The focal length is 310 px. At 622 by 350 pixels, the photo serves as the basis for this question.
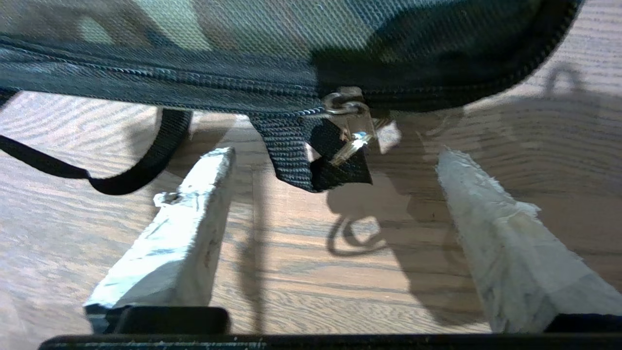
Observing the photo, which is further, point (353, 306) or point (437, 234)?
point (353, 306)

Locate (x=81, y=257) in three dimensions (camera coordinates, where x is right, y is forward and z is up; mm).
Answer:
(-250, 337, -88)

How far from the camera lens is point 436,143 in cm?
24.4

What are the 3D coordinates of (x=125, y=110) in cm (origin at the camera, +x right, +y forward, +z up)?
(-16.5, 27.6, 5.9)

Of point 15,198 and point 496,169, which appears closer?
point 496,169

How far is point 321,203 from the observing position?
10.79 inches

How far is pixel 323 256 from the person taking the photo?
0.291 metres

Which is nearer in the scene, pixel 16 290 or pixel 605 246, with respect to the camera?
pixel 605 246

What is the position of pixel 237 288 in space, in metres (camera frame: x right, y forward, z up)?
(-0.076, 0.318, -0.113)

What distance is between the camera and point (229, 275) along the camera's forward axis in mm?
314

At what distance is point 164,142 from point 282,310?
0.650 feet

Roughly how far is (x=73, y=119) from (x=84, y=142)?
2.3 cm

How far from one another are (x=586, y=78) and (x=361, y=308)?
258 mm

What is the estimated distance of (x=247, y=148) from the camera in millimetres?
269

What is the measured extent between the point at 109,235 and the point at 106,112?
12.8 cm

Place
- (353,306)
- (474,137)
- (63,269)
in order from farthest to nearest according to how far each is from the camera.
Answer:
(63,269) > (353,306) > (474,137)

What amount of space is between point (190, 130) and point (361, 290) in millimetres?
214

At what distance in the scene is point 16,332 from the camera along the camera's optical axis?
0.391 m

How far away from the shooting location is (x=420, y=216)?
0.867 feet

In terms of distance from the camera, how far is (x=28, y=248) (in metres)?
0.345

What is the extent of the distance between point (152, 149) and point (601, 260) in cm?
38.2

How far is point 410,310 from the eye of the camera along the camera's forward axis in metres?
0.295

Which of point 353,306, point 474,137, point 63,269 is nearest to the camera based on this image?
point 474,137
